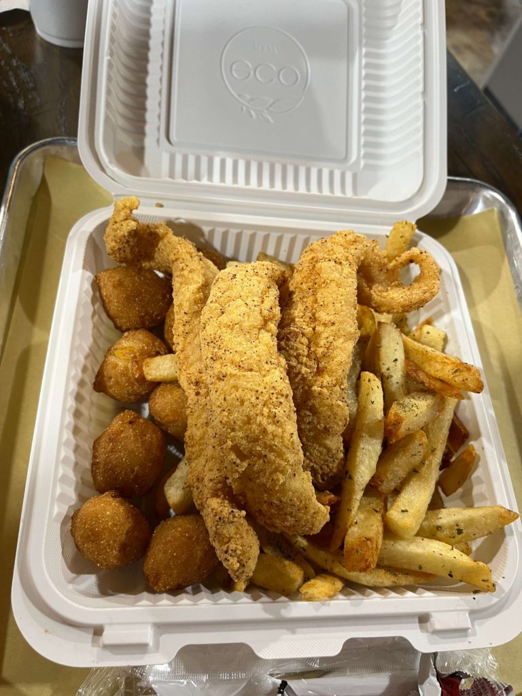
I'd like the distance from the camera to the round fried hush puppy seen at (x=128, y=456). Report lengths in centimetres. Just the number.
34.3
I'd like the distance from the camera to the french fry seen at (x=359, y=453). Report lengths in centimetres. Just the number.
32.4
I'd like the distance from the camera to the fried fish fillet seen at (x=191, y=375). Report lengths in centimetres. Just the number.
33.5
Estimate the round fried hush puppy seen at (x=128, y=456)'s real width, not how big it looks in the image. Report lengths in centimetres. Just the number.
3.6
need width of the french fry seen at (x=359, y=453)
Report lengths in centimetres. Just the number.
1.4
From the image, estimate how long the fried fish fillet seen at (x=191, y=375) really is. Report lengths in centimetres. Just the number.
19.2
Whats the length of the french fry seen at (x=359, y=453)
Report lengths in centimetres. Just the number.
8.1
